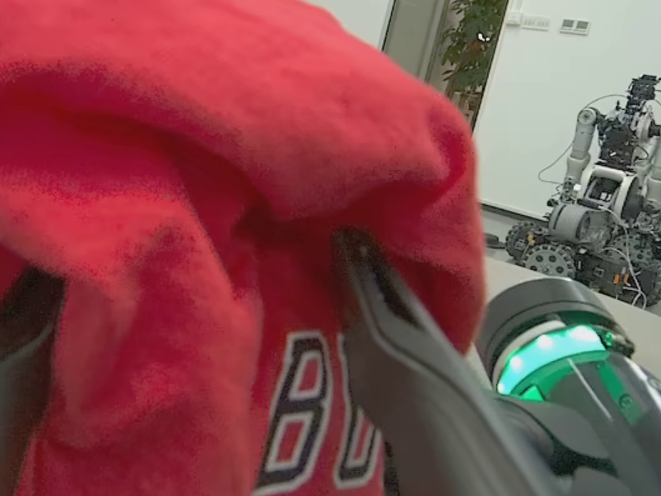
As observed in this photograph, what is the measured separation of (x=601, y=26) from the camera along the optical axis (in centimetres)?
381.5

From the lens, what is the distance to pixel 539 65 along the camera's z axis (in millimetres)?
4022

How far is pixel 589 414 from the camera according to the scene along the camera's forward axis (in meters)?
0.181

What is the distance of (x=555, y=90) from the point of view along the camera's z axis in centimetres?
396.8

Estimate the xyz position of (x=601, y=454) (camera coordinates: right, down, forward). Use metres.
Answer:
(0.065, 0.050, 0.170)

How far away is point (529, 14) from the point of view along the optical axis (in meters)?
4.029

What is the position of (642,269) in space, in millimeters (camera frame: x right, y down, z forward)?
(1276, 82, 2886)

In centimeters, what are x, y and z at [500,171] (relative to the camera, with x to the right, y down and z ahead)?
(104.4, -48.6, 416.0)

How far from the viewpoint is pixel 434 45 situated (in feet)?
16.439

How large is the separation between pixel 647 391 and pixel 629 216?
9.799 ft

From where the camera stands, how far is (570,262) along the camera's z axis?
8.597 feet

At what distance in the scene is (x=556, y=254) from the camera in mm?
2618

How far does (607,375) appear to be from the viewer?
7.22 inches
